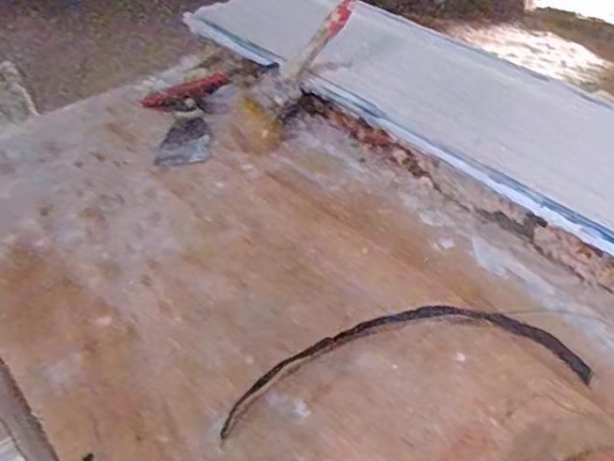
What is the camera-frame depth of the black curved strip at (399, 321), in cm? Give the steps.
Edges: (220, 429), (592, 372)
True span parallel to the image plane ≈ 29.4 cm
Apparent span = √((592 - 220)² + (429 - 372)²) = 376 px
Focal length ≈ 670 px
Distance = focal length × true span / apparent span = 670 × 29.4 / 376 = 52.4 cm
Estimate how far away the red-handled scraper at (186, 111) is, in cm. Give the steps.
Edges: (184, 79), (184, 164)
True span parallel to the image plane ≈ 10.1 cm
Apparent span = 164 - 79 = 85 px
Distance = focal length × true span / apparent span = 670 × 10.1 / 85 = 79.6 cm
